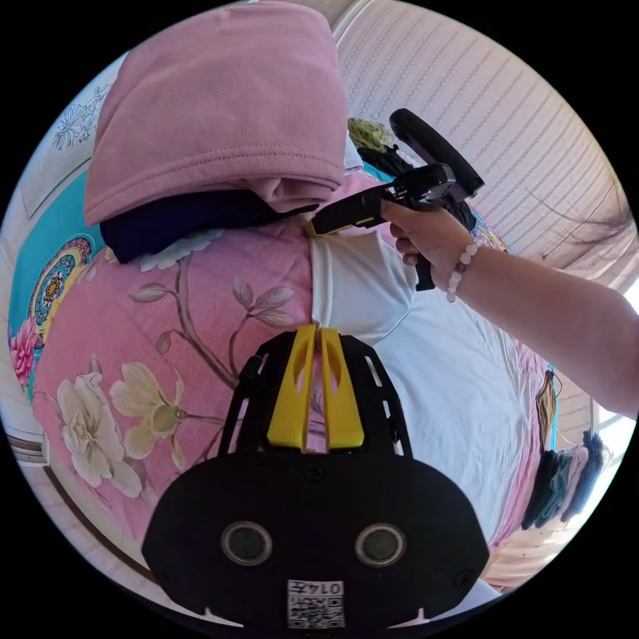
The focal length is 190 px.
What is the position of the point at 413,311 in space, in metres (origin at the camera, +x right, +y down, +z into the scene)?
(0.141, -0.022, 0.270)

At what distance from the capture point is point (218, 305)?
175mm

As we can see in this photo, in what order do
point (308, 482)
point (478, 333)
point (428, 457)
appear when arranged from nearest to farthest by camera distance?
point (308, 482) → point (428, 457) → point (478, 333)

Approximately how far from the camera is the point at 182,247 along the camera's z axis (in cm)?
18.5

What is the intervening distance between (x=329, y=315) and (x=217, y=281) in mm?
134

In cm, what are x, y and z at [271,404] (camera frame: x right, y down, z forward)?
(-2.1, 3.2, 7.2)

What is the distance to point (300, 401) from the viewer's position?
74mm

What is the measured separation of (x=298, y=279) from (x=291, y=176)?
0.12m

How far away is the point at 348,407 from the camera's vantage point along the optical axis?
2.82 inches

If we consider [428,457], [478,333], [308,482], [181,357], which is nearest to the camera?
[308,482]

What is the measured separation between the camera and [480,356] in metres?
0.32

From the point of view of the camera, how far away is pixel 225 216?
0.574 feet

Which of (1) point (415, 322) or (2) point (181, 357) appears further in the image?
(1) point (415, 322)

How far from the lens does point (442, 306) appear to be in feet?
1.04

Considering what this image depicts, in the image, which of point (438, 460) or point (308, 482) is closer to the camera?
point (308, 482)

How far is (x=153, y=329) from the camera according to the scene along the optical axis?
13.9cm

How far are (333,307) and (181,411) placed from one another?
0.19m

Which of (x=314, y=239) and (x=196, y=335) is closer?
(x=196, y=335)

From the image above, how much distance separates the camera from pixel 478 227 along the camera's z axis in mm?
837

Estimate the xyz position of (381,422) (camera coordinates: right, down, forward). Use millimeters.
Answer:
(23, 37, 65)

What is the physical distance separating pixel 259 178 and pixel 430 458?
36.9 cm

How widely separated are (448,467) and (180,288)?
1.385 ft

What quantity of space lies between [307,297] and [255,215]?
4.69 inches
